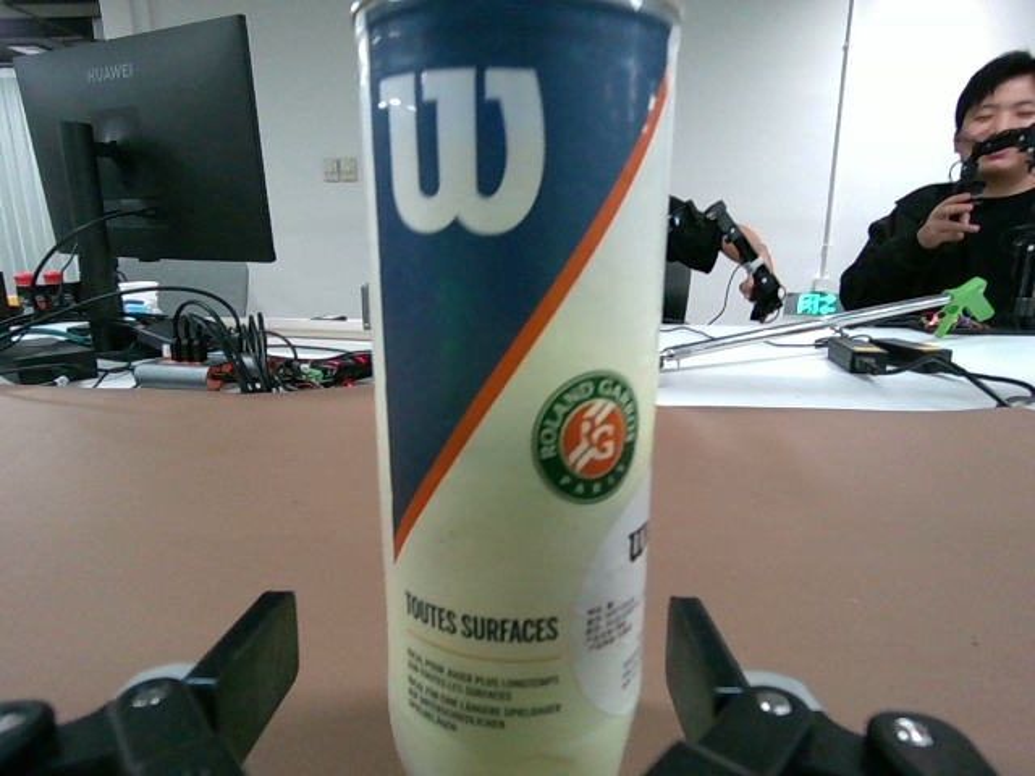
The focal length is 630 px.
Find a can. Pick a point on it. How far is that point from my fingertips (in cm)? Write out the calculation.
Where the fingertips would meet: pixel (483, 632), depth ≈ 16.4 cm
Can: pixel (519, 406), depth ≈ 13.1 cm
Ahead = object depth - fingertip depth = 13.1 - 16.4 = -3.3 cm
Right of the fingertips ≈ 1.0 cm
Down from the fingertips ≈ -6.0 cm
Straight-line distance = √(ahead² + right² + down²) = √((-3.3)² + 1.0² + (-6.0)²) = 6.9 cm
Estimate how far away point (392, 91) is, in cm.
12.0
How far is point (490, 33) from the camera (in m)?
0.110
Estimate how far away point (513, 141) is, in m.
0.116
